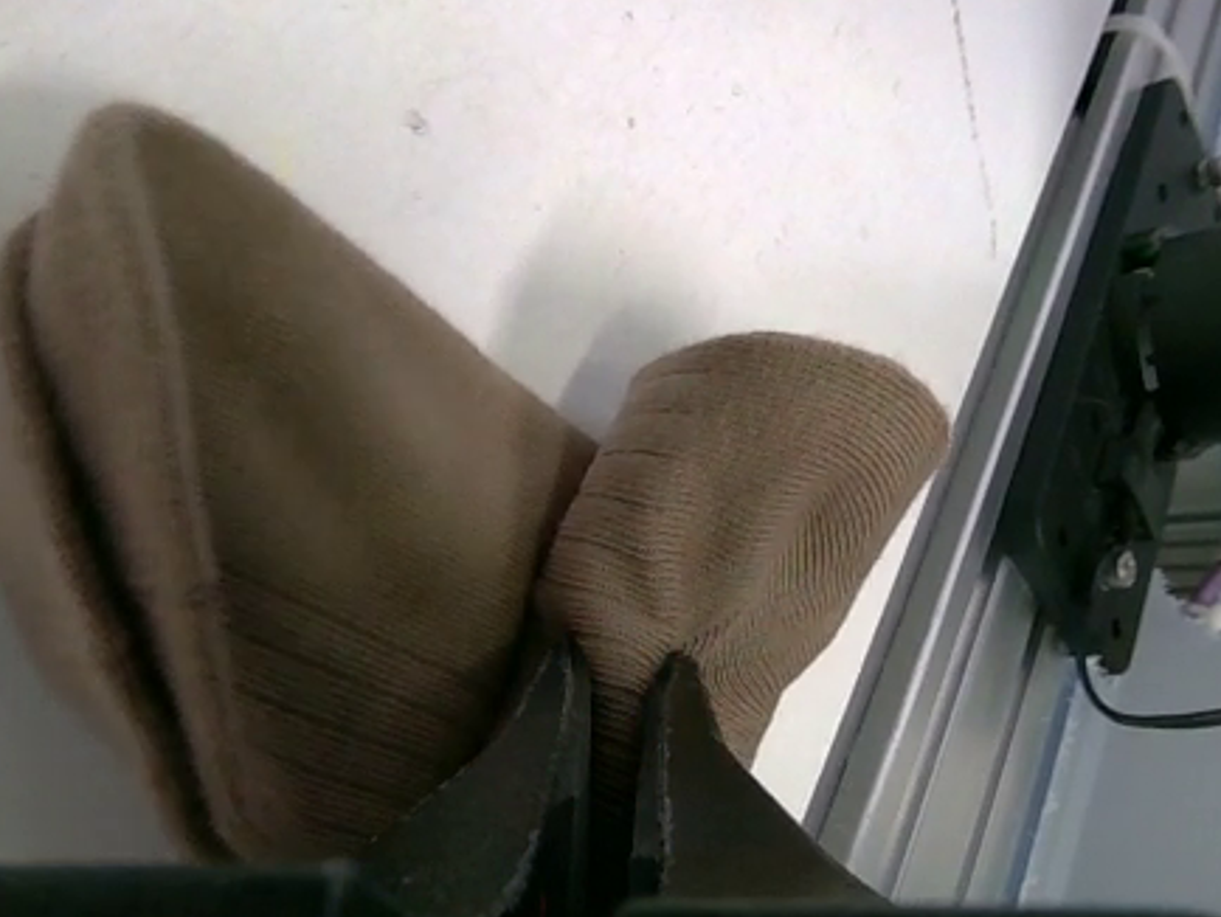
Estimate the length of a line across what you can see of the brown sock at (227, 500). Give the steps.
Physical size ~ 6.3 cm
Endpoints: (65, 693), (404, 291)
Size in the image = sqrt((404 - 65)**2 + (693 - 291)**2) = 526 px
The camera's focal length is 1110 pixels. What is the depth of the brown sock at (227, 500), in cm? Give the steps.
Depth = focal length * physical size / size in the image = 1110 * 6.3 / 526 = 13.3 cm
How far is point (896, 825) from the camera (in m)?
0.236
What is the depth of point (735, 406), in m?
0.145
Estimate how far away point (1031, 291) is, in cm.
30.1
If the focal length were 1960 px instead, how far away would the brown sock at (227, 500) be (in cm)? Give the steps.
Depth = focal length * physical size / size in the image = 1960 * 6.3 / 526 = 23.5 cm
